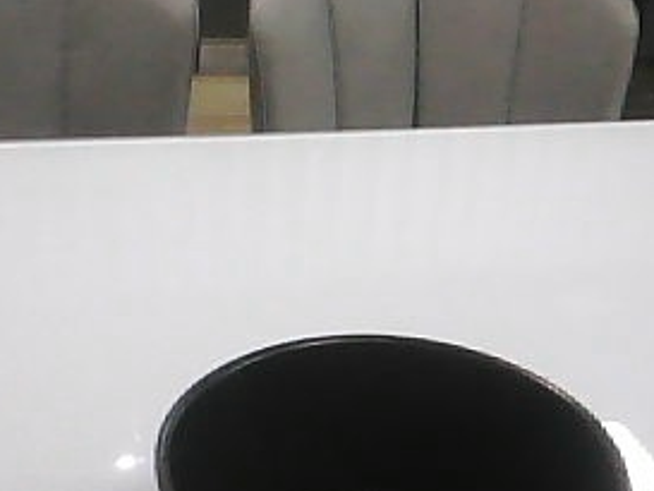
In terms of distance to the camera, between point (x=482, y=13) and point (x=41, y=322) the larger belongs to point (x=482, y=13).
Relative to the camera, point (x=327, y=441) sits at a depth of 503 mm.
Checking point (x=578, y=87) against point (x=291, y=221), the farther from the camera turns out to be point (x=578, y=87).
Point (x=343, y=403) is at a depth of 495 mm.
